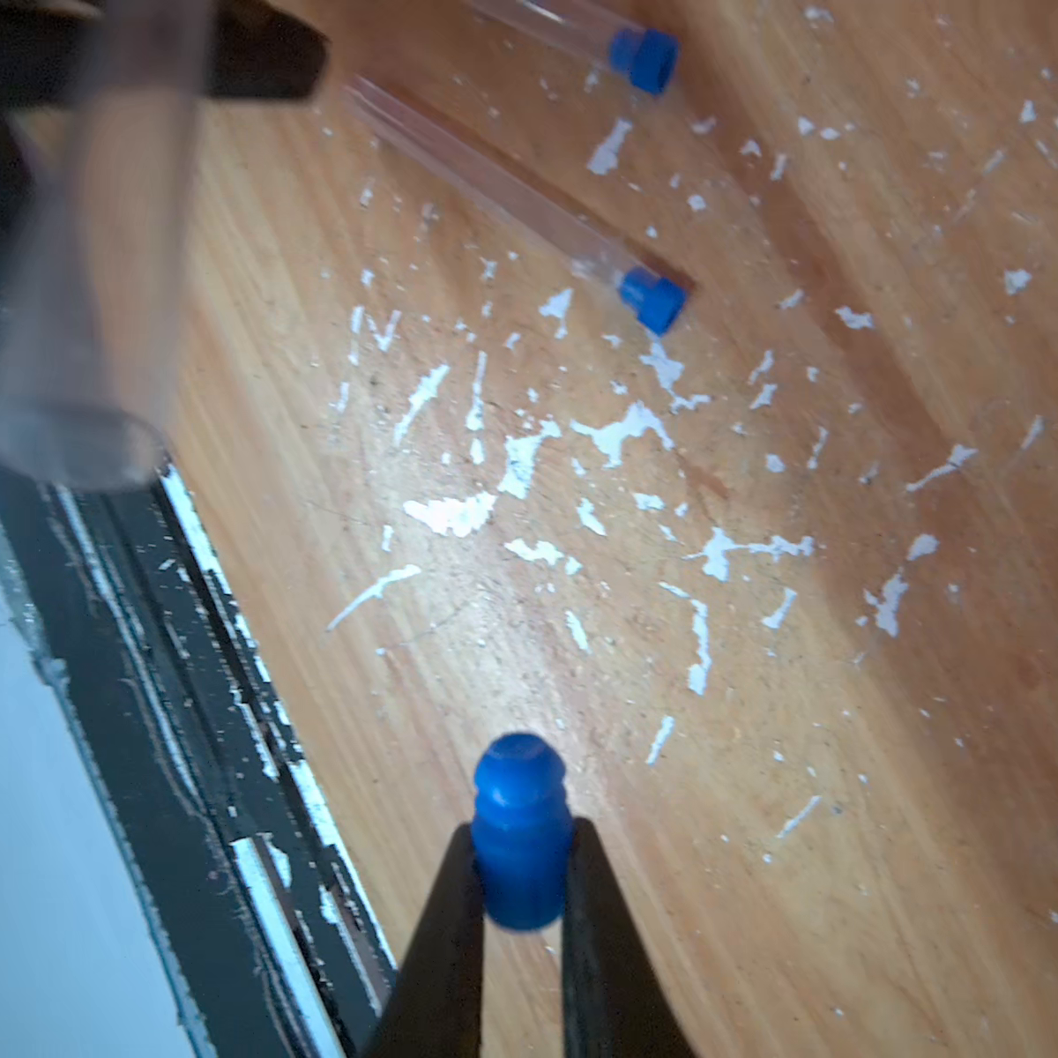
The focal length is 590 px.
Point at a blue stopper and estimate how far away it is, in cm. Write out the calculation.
Position in the image: (519, 830)
Opposite edges: (471, 832), (573, 832)
Span in the image = 573 - 471 = 102 px
Actual span ≈ 1.5 cm
Distance = focal length · actual span / span in the image = 590 · 1.5 / 102 = 8.7 cm
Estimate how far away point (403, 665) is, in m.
0.25
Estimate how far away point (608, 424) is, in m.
0.22
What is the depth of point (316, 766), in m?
0.26
